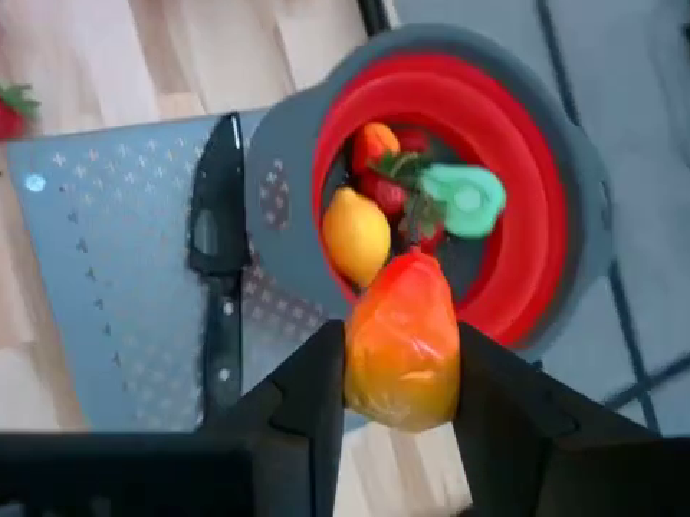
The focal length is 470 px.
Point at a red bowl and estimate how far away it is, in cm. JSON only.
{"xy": [427, 91], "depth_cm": 29.8}
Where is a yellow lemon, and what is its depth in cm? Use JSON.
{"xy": [357, 229], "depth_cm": 27.4}
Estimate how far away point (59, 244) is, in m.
0.246
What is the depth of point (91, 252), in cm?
25.2
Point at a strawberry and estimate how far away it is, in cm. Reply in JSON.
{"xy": [2, 106], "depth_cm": 33.3}
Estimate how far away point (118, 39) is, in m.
0.394
